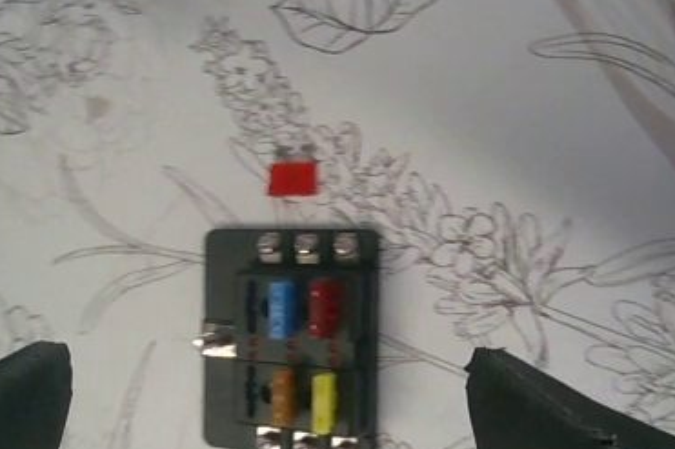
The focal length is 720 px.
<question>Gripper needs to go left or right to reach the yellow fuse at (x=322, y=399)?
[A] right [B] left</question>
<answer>A</answer>
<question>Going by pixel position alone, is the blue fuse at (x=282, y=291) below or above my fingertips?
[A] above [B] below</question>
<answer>A</answer>
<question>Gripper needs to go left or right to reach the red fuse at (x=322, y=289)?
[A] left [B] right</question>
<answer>B</answer>
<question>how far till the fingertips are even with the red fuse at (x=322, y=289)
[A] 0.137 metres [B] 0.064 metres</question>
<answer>B</answer>
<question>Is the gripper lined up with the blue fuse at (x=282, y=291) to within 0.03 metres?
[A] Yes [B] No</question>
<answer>B</answer>
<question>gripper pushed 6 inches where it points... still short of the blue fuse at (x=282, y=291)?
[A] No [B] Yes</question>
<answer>A</answer>
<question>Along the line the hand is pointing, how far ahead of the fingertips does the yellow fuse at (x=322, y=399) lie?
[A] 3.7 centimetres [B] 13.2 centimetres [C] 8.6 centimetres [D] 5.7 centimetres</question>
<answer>A</answer>
